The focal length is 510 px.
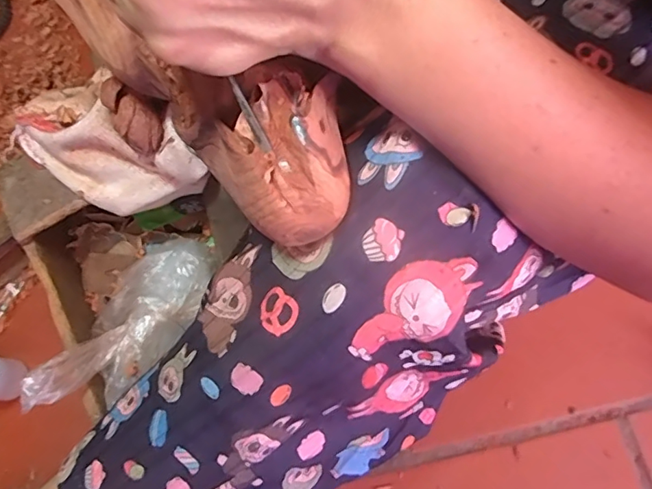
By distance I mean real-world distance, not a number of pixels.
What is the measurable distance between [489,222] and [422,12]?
0.09 m

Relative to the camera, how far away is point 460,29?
17.4cm

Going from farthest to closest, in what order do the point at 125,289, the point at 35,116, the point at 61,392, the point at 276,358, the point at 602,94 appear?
the point at 125,289, the point at 35,116, the point at 61,392, the point at 276,358, the point at 602,94

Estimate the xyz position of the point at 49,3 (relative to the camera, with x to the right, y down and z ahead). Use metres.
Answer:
(-0.306, -0.267, 0.557)

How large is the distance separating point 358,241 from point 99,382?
0.23m

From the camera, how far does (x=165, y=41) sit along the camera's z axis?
6.26 inches

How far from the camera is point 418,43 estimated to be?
0.18 meters

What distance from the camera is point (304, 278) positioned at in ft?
0.70

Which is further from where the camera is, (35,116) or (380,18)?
(35,116)

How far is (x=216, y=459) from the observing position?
0.811 feet

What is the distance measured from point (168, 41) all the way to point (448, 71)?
0.09 meters

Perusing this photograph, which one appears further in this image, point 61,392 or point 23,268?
point 23,268

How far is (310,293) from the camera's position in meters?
0.21

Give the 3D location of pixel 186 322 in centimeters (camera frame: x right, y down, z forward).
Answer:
(-10.3, 5.8, 37.4)

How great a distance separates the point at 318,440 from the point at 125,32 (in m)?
0.23

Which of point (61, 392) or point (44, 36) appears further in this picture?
point (44, 36)

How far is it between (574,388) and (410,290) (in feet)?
1.08

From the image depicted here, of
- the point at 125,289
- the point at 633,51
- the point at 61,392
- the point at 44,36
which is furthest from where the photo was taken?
the point at 44,36

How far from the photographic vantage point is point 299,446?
0.840 feet

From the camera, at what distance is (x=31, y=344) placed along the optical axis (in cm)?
46.3

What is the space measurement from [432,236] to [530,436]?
312mm

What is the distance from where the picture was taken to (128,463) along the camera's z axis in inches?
10.56

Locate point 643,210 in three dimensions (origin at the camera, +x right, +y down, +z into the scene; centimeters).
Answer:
(11.7, -1.2, 19.6)
